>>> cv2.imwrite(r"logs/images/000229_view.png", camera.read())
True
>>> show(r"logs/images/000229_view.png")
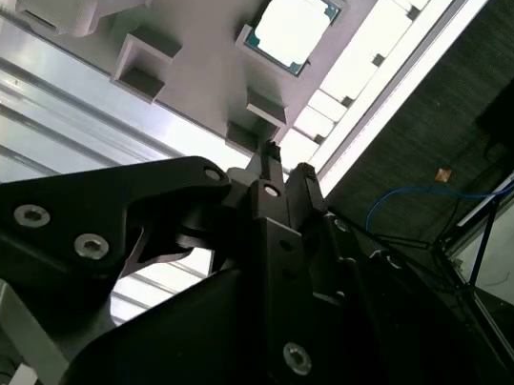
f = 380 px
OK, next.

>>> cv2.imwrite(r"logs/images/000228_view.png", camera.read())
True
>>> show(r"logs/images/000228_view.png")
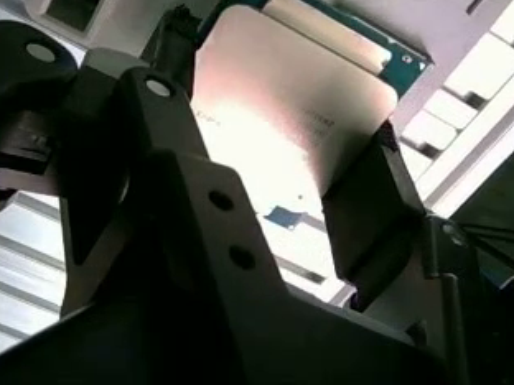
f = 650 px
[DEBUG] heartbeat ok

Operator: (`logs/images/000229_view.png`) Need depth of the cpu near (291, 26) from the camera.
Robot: About 26.7 cm.
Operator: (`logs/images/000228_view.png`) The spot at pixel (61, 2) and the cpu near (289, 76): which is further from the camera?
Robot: The spot at pixel (61, 2).
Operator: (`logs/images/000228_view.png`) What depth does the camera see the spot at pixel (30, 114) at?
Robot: About 10.1 cm.
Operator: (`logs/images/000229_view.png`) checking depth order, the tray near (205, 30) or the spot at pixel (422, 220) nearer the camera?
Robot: The tray near (205, 30).
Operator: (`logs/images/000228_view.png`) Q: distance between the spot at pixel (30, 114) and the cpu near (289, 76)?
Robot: About 6.1 cm.
